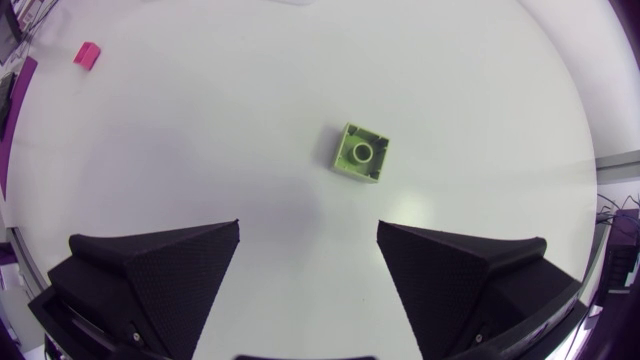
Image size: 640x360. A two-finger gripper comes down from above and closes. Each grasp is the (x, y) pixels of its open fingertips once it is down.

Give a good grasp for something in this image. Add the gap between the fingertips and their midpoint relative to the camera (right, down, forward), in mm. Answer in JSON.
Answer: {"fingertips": [[321, 141], [391, 169]], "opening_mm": 55, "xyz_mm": [33, -9, 159]}

